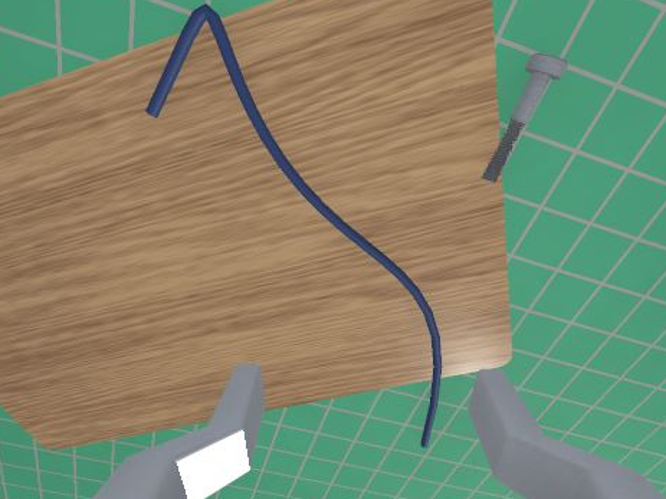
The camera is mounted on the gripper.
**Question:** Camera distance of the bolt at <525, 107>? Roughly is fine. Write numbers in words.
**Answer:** Six inches.

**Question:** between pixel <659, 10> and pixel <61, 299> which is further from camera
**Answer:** Pixel <61, 299>.

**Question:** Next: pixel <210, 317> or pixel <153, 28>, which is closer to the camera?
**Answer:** Pixel <153, 28>.

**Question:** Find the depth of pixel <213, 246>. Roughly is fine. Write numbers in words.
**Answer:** Eight inches.

